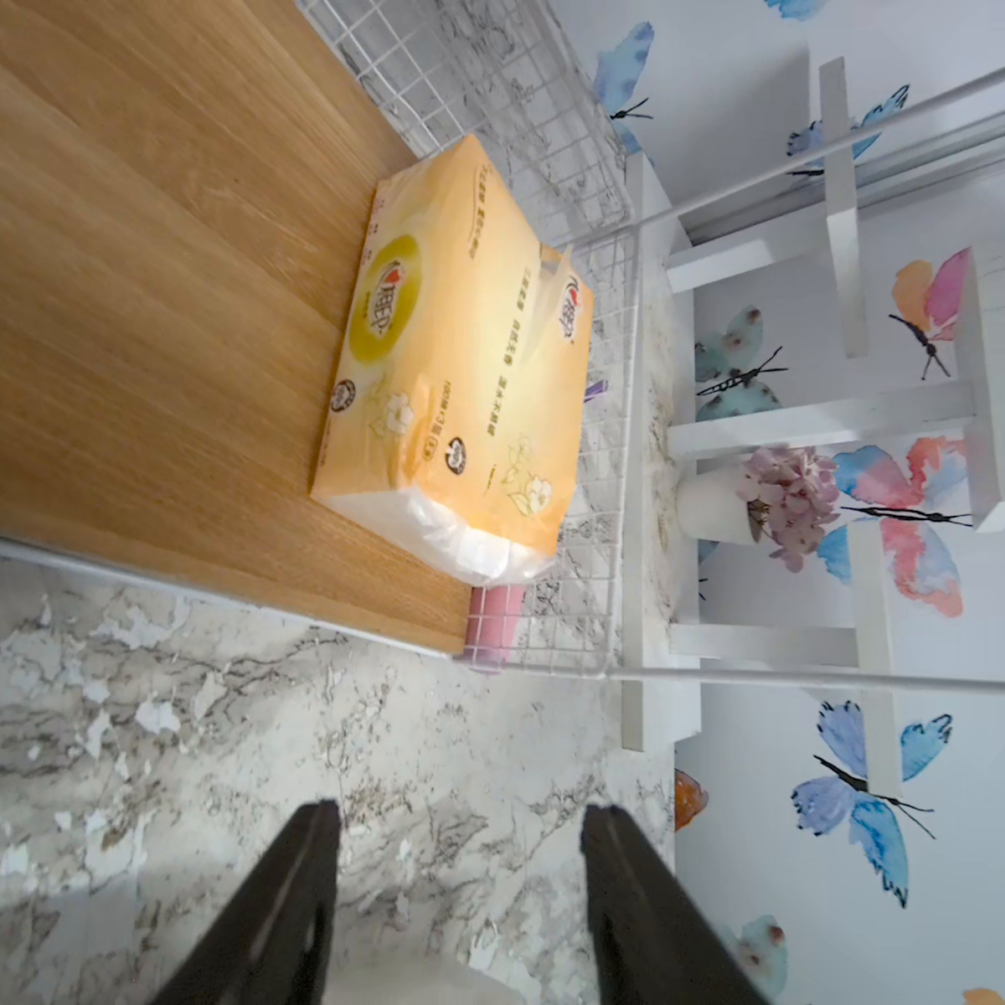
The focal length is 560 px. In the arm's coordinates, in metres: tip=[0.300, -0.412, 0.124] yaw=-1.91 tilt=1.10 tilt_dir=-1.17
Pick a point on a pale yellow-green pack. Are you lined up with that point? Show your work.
Pale yellow-green pack: at (449, 451)
Where the gripper would land if lowered vertically: (147, 751)
Gap right in the picture: about 0.048 m
Gap up in the picture: about 0.080 m
Picture right, in the arm's axes = (cos(yaw), sin(yaw)) = (cos(-1.91), sin(-1.91)) = (-0.333, -0.943)
Picture up, in the arm's axes = (-sin(yaw), cos(yaw)) = (0.943, -0.333)
Move = gap right * picture right + gap up * picture up = 0.048 * (-0.333, -0.943) + 0.080 * (0.943, -0.333) = (0.059, -0.072) m
Goal = tip + move = (0.300, -0.412) + (0.059, -0.072) = (0.359, -0.484) m
Distance to move = sqrt(0.059^2 + (-0.072)^2) = 0.093 m
Lined up (within 0.02 m)? 0.093 >= 0.02, so no
